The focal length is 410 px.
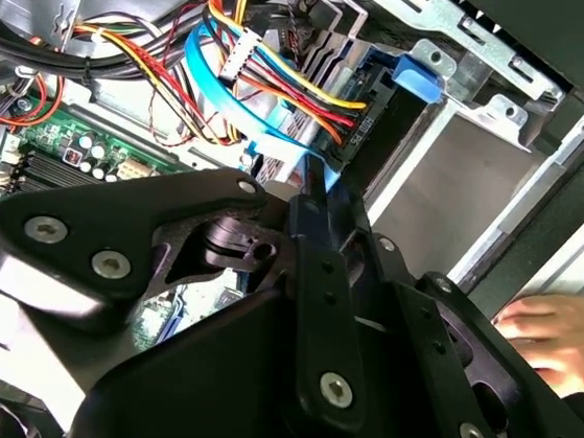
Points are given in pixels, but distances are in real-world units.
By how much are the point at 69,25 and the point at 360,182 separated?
171 millimetres

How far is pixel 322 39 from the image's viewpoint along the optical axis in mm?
240

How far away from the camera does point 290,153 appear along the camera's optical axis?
0.513 ft

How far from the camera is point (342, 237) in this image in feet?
0.429

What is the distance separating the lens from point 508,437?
3.34 inches

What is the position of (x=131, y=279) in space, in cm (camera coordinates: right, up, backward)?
(-2.7, -1.0, -7.0)

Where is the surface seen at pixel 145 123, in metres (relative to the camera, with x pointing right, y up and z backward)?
(-0.102, 0.066, -0.287)

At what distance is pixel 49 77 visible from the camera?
0.259 metres

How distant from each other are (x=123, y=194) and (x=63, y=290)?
0.089 feet

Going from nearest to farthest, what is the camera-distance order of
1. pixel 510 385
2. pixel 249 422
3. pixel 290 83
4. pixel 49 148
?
1. pixel 249 422
2. pixel 510 385
3. pixel 290 83
4. pixel 49 148

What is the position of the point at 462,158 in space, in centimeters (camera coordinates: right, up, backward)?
(9.6, 3.4, -23.0)

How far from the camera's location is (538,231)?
0.504 feet

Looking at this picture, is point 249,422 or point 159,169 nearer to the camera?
point 249,422

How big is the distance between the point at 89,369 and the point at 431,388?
0.058 metres

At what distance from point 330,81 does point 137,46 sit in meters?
0.111

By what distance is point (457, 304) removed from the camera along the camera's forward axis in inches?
4.46

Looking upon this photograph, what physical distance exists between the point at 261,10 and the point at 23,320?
0.602ft

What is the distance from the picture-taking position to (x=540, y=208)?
15.1 cm

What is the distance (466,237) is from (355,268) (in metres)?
0.100

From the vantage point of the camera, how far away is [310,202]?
12.5 cm

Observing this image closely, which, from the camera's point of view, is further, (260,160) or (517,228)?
(260,160)

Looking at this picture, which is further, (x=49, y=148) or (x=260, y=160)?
(x=49, y=148)

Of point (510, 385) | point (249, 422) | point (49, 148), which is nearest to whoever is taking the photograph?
point (249, 422)
